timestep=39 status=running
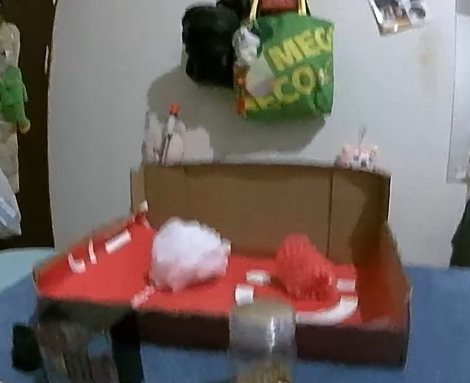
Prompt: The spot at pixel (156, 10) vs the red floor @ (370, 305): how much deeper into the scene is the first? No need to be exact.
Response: 1159mm

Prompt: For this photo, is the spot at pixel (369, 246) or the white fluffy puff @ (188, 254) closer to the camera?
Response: The white fluffy puff @ (188, 254)

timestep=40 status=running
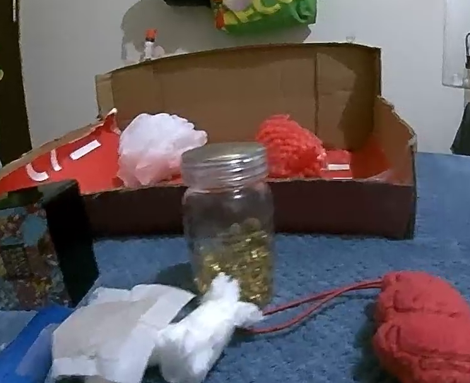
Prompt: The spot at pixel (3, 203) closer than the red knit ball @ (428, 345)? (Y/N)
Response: N

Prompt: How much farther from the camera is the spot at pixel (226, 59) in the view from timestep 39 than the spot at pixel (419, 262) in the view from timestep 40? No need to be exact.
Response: 1089mm

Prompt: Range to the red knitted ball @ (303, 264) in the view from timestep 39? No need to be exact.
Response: 409mm

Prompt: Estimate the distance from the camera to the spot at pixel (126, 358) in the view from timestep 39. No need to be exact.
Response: 242mm

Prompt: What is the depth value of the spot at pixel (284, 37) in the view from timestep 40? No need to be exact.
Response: 1315mm

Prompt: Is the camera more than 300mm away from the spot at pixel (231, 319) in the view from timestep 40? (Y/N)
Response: N

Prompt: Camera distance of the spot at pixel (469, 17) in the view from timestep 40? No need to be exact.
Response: 1115mm

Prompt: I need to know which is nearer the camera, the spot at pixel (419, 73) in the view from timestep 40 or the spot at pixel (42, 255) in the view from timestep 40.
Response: The spot at pixel (42, 255) in the view from timestep 40

